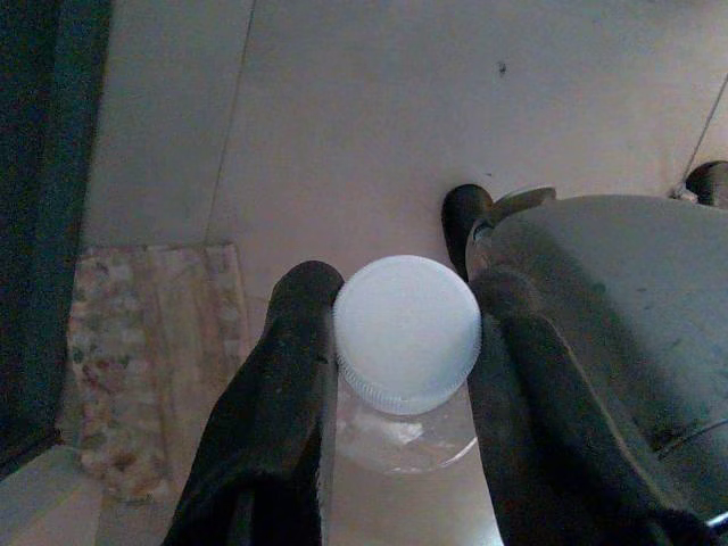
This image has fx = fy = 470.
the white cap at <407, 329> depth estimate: 3.3 in
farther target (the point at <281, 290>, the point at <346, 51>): the point at <346, 51>
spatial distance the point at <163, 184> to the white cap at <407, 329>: 25.7 in
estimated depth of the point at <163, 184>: 25.5 in
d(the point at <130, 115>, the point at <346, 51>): 12.2 in
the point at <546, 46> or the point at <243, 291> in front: the point at <546, 46>
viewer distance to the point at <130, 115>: 24.7 in
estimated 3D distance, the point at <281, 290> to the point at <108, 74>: 26.8 in
